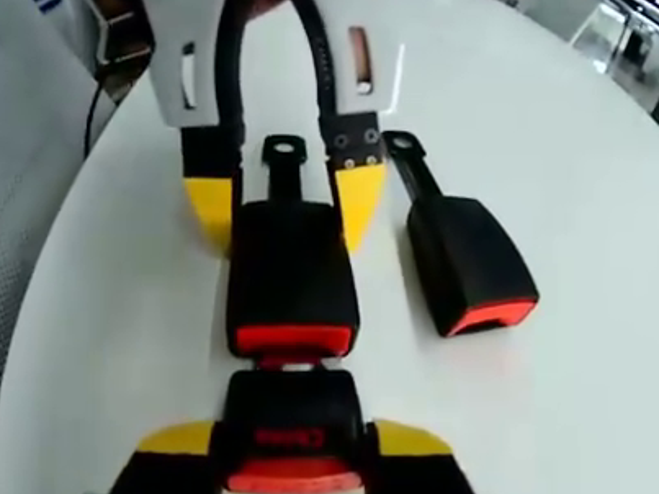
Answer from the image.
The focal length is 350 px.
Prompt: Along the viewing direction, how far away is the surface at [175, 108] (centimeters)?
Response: Roughly 12.1 centimeters from the viewpoint.

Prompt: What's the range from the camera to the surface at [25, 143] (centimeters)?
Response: Somewhere near 16.1 centimeters.

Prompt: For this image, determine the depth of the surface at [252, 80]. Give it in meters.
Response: Maybe 0.282 meters.

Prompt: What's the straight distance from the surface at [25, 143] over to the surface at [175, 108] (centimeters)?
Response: 15.1 centimeters or so.

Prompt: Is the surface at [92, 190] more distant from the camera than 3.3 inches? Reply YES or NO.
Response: YES

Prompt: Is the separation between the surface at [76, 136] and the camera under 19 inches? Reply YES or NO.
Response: YES

